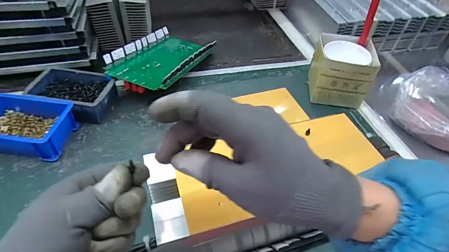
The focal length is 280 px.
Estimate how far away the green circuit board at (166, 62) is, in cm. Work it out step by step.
Edge pixels: (125, 82), (215, 40)
Actual span: about 22.6 cm
Span in pixels = sqrt((215 - 125)^2 + (82 - 40)^2) = 99 px
Distance from the camera = focal length * actual span / span in pixels = 280 * 22.6 / 99 = 63.9 cm
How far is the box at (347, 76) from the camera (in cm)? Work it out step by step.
Edge pixels: (344, 35), (344, 107)
Actual span: about 15.6 cm
Span in pixels = 107 - 35 = 72 px
Distance from the camera = focal length * actual span / span in pixels = 280 * 15.6 / 72 = 60.7 cm
